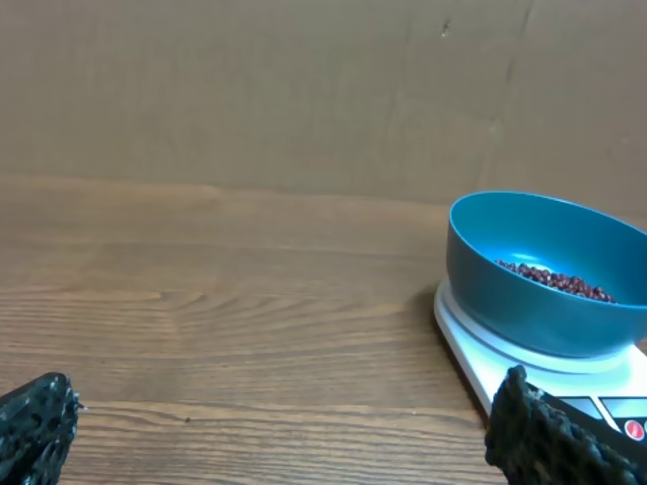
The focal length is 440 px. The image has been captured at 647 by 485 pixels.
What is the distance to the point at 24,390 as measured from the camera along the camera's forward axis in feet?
0.251

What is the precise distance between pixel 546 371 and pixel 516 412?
27.7 cm

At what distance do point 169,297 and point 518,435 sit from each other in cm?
34.3

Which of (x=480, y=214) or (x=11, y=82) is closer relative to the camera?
(x=480, y=214)

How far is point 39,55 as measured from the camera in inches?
19.73

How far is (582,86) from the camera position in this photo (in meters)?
0.603

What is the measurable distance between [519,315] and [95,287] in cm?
34.6

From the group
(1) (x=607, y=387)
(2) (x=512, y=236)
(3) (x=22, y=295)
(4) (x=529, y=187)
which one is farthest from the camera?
(4) (x=529, y=187)

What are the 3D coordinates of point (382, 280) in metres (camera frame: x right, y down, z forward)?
(0.058, 0.039, 0.450)

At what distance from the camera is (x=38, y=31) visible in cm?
48.8

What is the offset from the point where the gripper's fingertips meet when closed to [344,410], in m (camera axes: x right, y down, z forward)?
(0.022, 0.082, 0.208)

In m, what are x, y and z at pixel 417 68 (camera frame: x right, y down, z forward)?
(0.118, -0.222, 0.566)

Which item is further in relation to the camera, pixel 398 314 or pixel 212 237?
pixel 212 237

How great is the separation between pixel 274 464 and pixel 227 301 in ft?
0.531

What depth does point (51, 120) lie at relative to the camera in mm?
539

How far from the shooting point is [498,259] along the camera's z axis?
42.4 cm

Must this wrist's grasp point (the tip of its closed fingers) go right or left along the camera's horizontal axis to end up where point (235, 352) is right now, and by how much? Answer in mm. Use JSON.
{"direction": "left", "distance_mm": 61}

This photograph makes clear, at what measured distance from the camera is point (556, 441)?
7.7 centimetres

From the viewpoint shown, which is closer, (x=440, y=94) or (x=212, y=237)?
(x=212, y=237)

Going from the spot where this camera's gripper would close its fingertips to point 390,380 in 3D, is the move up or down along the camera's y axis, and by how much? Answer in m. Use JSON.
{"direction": "down", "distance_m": 0.070}

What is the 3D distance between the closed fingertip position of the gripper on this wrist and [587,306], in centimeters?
24.7

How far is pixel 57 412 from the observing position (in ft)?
0.278

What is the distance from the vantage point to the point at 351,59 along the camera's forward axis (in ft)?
1.811

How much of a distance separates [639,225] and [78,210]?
772 mm

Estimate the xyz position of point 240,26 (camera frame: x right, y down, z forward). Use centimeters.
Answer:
(-10.0, -25.9, 51.8)

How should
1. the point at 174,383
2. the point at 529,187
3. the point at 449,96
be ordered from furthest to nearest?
the point at 529,187 > the point at 449,96 > the point at 174,383

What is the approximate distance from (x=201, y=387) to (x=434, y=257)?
30.6 centimetres
